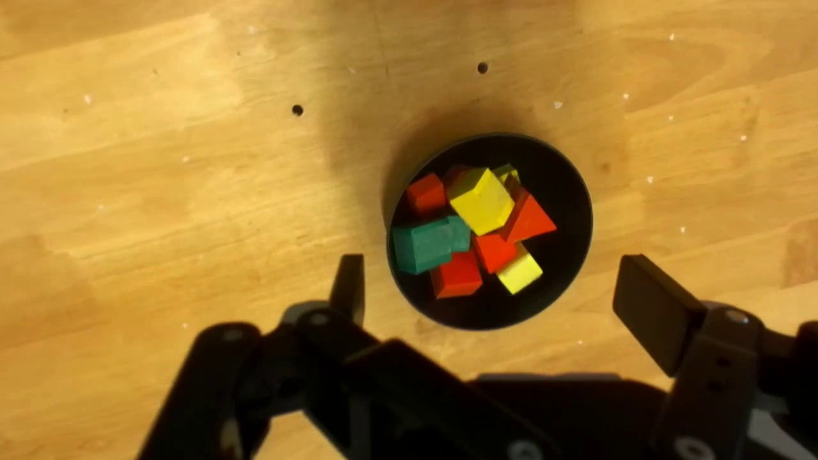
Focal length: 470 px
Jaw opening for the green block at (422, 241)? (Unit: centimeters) Roughly 4.8cm.
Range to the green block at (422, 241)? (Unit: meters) Looks like 0.384m.
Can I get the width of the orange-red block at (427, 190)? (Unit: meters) That'd be about 0.033m.
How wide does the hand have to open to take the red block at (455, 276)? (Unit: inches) I'd put it at 1.7in.
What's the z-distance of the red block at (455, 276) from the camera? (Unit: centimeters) It's about 41.4cm away.
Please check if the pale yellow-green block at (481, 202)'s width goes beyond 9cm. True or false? False
